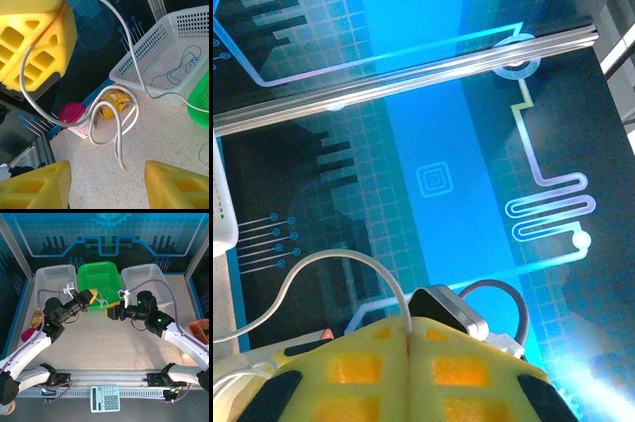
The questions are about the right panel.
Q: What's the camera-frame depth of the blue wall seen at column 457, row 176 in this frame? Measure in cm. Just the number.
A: 79.6
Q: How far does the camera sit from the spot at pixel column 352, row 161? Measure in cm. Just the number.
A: 80.3
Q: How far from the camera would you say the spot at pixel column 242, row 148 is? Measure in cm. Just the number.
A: 80.7
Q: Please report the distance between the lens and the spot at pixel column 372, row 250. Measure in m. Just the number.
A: 0.765
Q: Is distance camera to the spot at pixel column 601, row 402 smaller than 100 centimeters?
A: Yes
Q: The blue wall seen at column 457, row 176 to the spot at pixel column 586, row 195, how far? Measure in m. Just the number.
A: 0.292
